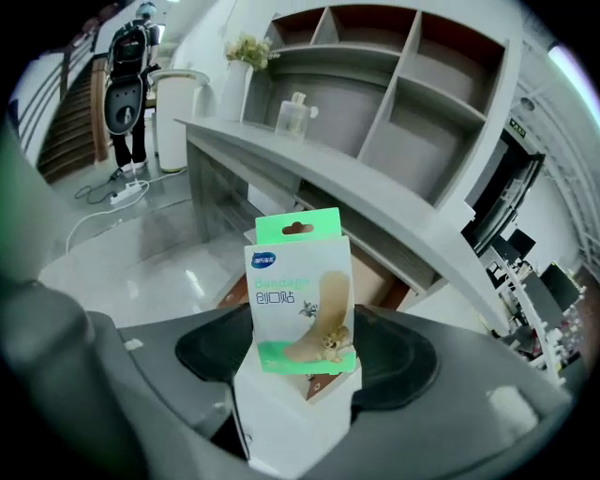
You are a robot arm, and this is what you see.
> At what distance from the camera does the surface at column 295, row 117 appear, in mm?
It's 234 millimetres away.
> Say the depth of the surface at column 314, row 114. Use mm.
It's 472 millimetres away.
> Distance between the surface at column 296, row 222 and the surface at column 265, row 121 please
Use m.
Roughly 0.81 metres.
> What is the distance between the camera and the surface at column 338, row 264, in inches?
3 inches from the camera.
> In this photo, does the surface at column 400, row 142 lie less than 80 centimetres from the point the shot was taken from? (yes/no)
yes
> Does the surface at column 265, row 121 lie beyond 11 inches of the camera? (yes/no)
yes
